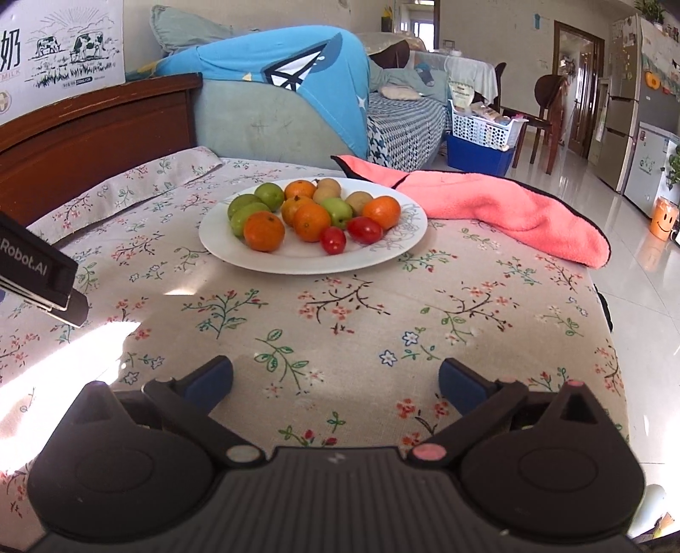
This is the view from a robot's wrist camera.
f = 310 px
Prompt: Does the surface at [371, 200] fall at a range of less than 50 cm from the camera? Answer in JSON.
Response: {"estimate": true}

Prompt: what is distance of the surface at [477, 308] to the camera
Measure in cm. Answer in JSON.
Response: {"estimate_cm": 19.9}

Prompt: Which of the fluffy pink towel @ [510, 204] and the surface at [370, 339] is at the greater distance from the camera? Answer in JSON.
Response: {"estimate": "fluffy pink towel @ [510, 204]"}

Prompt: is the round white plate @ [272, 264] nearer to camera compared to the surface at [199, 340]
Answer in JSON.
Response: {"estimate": false}

